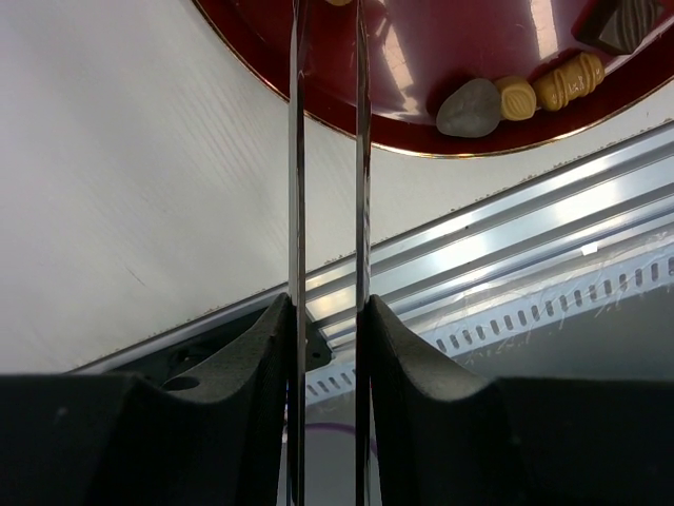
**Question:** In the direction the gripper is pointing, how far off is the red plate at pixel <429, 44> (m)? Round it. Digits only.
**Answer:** 0.14

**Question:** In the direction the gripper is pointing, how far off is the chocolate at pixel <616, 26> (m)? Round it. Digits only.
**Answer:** 0.13

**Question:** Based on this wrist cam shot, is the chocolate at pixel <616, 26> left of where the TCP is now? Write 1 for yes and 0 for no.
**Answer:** 0

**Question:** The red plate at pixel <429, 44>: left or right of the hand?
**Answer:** right

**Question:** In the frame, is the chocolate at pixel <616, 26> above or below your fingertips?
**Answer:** above

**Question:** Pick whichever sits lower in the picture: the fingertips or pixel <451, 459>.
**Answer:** pixel <451, 459>

